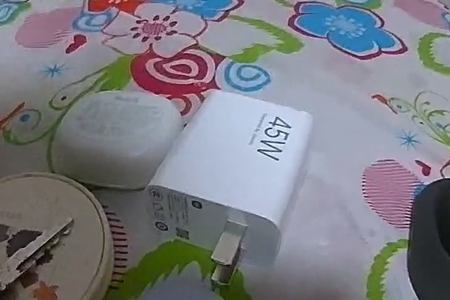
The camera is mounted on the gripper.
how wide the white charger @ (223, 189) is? About 45 millimeters, judging by the image.
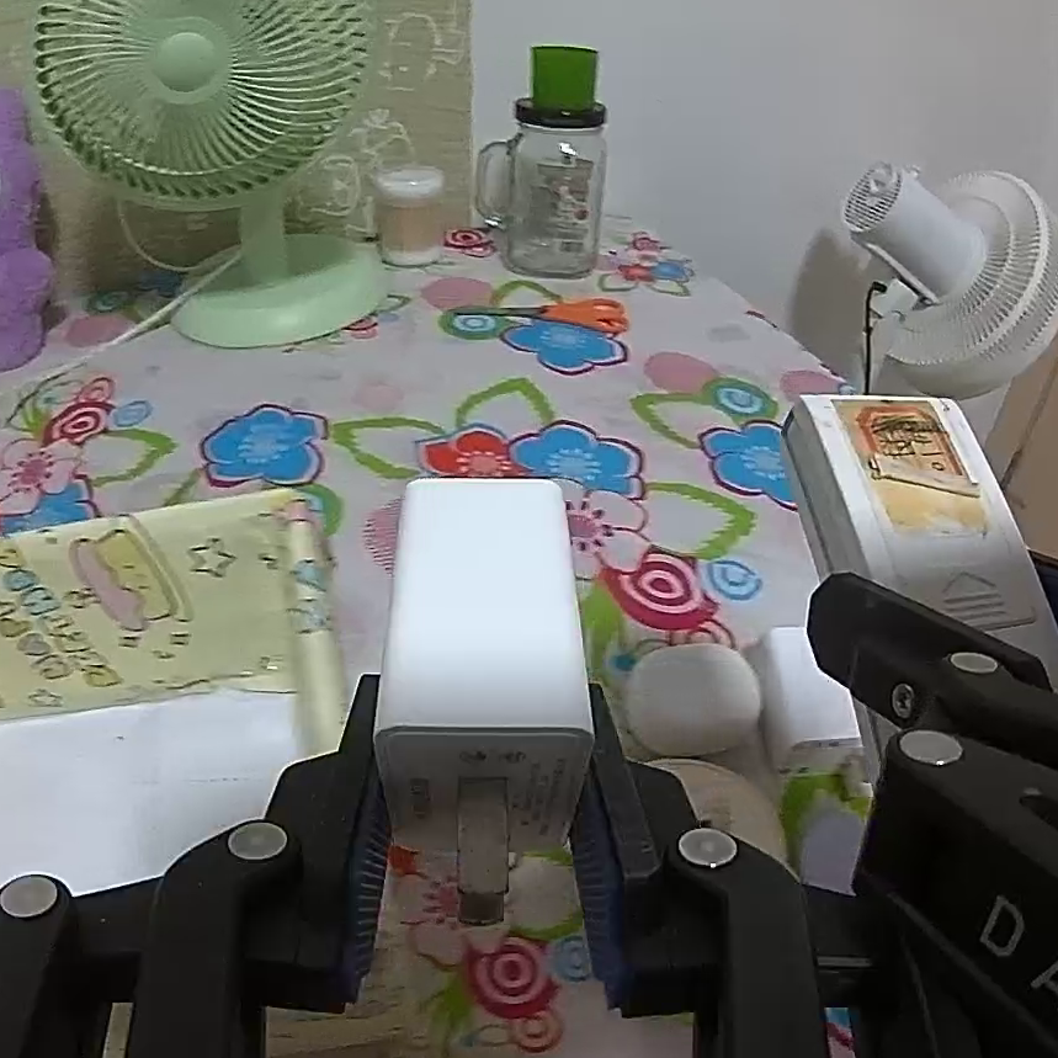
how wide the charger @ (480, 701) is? About 25 millimeters, judging by the image.
